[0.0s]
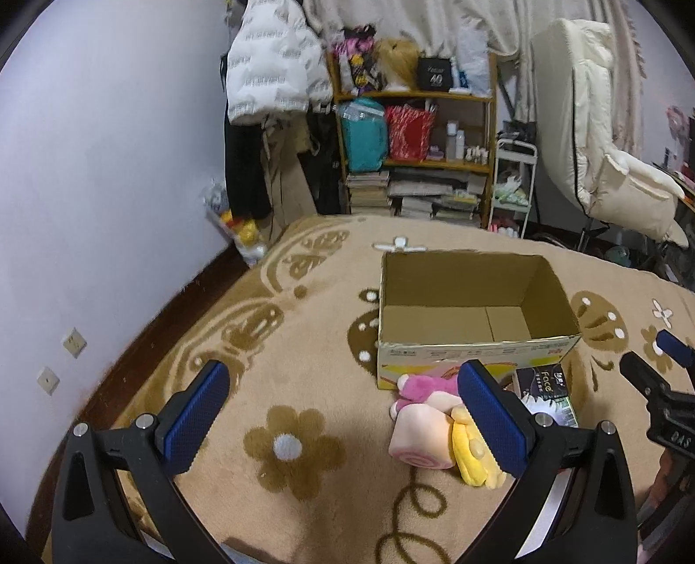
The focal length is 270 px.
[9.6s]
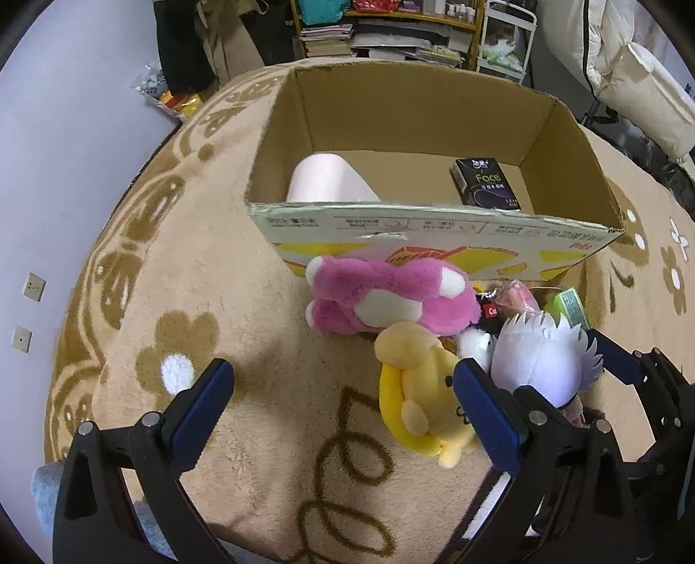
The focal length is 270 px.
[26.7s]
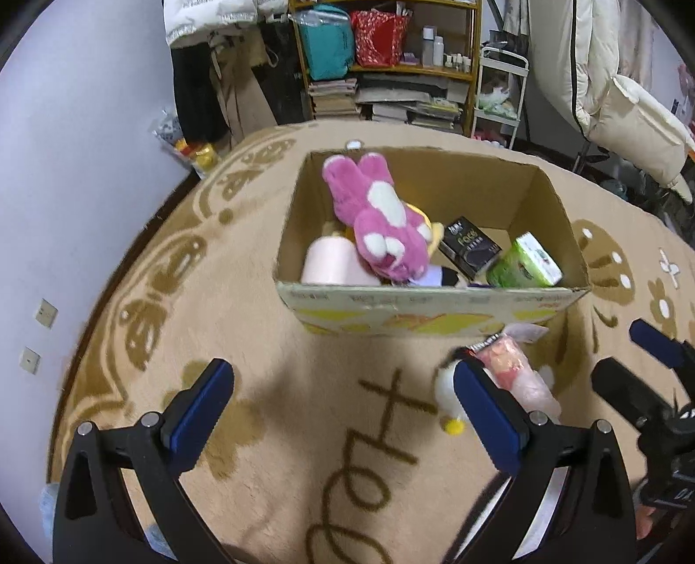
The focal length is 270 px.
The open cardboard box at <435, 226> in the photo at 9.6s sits 13 cm from the camera.
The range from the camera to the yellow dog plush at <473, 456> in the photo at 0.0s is 20 cm.
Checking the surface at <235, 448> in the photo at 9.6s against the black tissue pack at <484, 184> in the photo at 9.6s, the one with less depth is the surface at <235, 448> in the photo at 9.6s.
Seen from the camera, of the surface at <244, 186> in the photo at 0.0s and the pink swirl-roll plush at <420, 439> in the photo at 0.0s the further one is the surface at <244, 186> in the photo at 0.0s.
